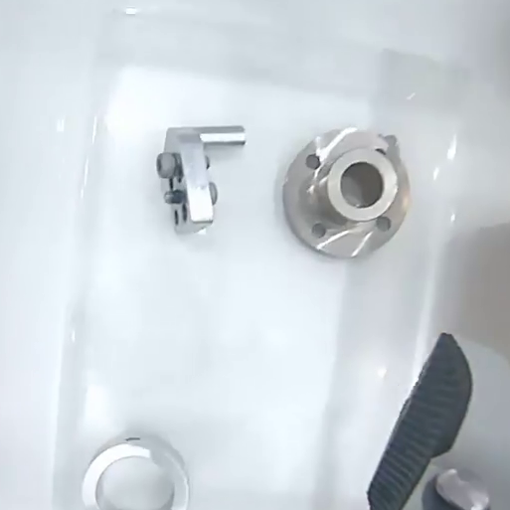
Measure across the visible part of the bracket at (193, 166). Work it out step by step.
True size: about 4.3 cm
Endpoints: (174, 216), (209, 127)
Apparent size = sqrt((209 - 174)^2 + (216 - 127)^2) = 96 px
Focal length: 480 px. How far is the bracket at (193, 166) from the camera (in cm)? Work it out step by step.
Depth = focal length * true size / apparent size = 480 * 4.3 / 96 = 21.5 cm
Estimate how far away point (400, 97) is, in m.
0.217
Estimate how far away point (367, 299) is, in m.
0.224
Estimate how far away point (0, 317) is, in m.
0.216
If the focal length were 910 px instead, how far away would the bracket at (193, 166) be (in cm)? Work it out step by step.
Depth = focal length * true size / apparent size = 910 * 4.3 / 96 = 40.8 cm
